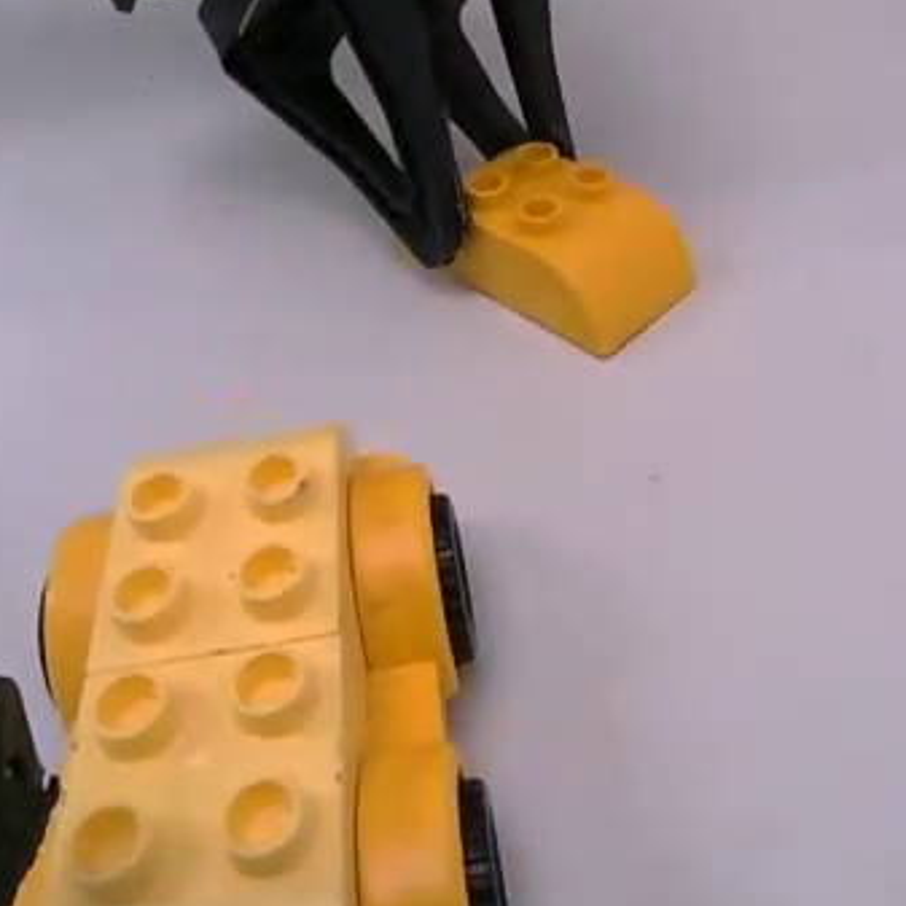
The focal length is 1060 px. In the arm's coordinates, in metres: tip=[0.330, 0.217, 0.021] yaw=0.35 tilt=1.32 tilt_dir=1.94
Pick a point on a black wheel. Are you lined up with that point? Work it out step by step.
Black wheel: at (482, 869)
Going straight down, the gripper lands: below the picture
Offset right in the picture ≈ -0.011 m
Offset up in the picture ≈ 0.003 m
Picture right, in the arm's axes = (cos(yaw), sin(yaw)) = (cos(0.35), sin(0.35)) = (0.939, 0.343)
Picture up, in the arm's axes = (-sin(yaw), cos(yaw)) = (-0.343, 0.939)
Move = offset right * picture right + offset up * picture up = -0.011 * (0.939, 0.343) + 0.003 * (-0.343, 0.939) = (-0.011, -0.001) m
Target = tip + move = (0.330, 0.217) + (-0.011, -0.001) = (0.319, 0.216) m
Distance to move = sqrt((-0.011)^2 + (-0.001)^2) = 0.011 m
Lined up (within 0.02 m)? 0.011 < 0.02, so yes
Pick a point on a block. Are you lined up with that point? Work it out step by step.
Block: at (573, 245)
Going straight down, the gripper lands: below the picture
Offset right in the picture ≈ 0.002 m
Offset up in the picture ≈ 0.133 m
Picture right, in the arm's axes = (cos(yaw), sin(yaw)) = (cos(0.35), sin(0.35)) = (0.939, 0.343)
Picture up, in the arm's axes = (-sin(yaw), cos(yaw)) = (-0.343, 0.939)
Move = offset right * picture right + offset up * picture up = 0.002 * (0.939, 0.343) + 0.133 * (-0.343, 0.939) = (-0.044, 0.126) m
Target = tip + move = (0.330, 0.217) + (-0.044, 0.126) = (0.286, 0.343) m
Distance to move = sqrt((-0.044)^2 + 0.126^2) = 0.133 m
Lined up (within 0.02 m)? 0.133 >= 0.02, so no
